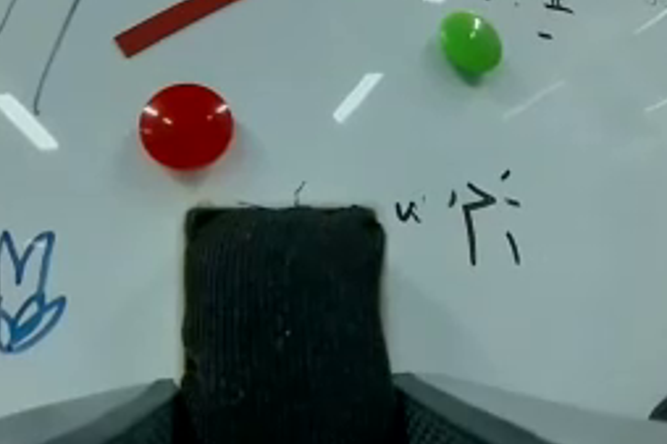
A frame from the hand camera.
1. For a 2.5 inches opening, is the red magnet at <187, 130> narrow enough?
Yes
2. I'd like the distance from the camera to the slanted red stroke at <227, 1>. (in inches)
About 5.7 inches
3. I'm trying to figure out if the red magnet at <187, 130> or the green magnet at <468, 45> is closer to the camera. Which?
The red magnet
